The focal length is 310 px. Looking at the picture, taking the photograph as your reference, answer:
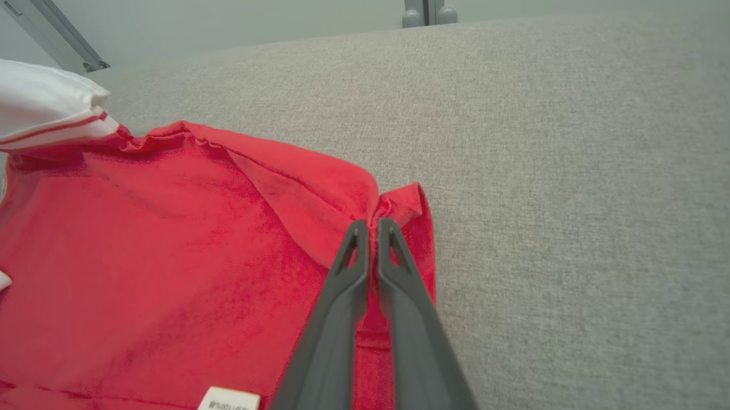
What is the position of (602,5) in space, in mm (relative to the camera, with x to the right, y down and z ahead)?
(420, -353, 527)

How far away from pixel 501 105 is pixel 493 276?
121mm

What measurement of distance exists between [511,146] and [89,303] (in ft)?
0.856

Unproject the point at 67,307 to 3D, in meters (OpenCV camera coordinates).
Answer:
(-0.174, 0.060, 0.171)

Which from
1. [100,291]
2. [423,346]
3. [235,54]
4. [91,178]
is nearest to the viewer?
[423,346]

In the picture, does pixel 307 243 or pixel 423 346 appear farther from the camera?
pixel 307 243

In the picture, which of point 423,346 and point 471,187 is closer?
point 423,346

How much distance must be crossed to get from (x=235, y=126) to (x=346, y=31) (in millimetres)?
555

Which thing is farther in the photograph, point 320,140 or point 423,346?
point 320,140

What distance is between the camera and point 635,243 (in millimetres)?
136

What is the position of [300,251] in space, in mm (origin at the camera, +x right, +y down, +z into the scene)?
(-34, 24, 160)

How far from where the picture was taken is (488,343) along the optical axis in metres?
0.126

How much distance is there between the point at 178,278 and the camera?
0.166 m

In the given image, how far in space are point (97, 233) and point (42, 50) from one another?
0.982 m

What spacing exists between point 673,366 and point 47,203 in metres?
0.384

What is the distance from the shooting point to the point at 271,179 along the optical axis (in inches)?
6.54

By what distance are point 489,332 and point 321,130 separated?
0.165 m

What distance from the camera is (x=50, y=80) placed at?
0.200 meters

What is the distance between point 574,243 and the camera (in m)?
0.141

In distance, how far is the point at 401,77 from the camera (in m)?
0.247

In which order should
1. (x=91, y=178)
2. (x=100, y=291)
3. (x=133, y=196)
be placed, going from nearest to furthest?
(x=100, y=291) < (x=133, y=196) < (x=91, y=178)

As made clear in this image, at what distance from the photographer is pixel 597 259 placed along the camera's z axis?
0.443ft

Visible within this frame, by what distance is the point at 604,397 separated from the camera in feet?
0.356
